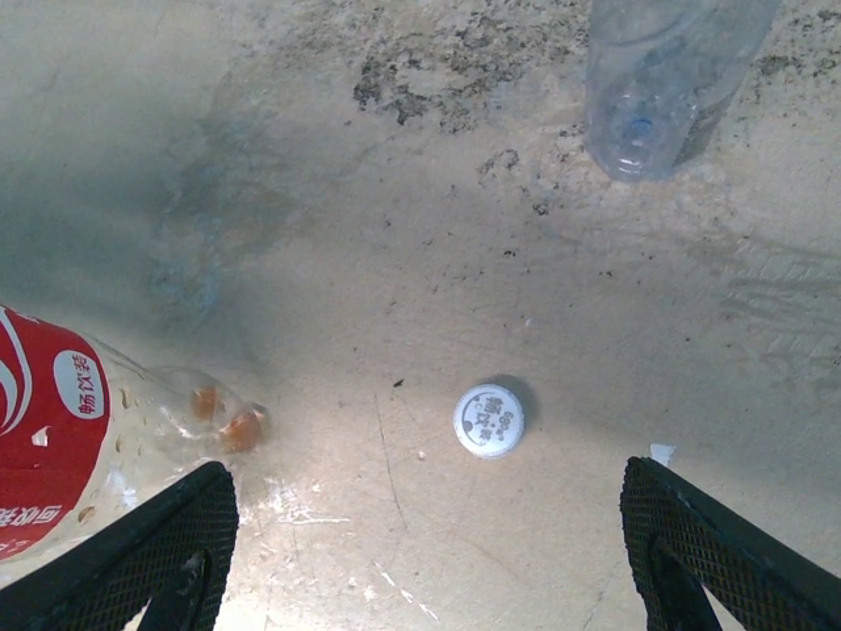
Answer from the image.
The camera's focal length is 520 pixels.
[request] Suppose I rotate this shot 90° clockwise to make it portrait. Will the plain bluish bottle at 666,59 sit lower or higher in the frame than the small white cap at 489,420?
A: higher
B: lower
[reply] B: lower
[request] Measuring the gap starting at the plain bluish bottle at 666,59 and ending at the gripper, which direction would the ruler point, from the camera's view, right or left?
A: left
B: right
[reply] A: left
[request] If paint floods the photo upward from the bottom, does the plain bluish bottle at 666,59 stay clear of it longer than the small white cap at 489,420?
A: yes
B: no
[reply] A: yes
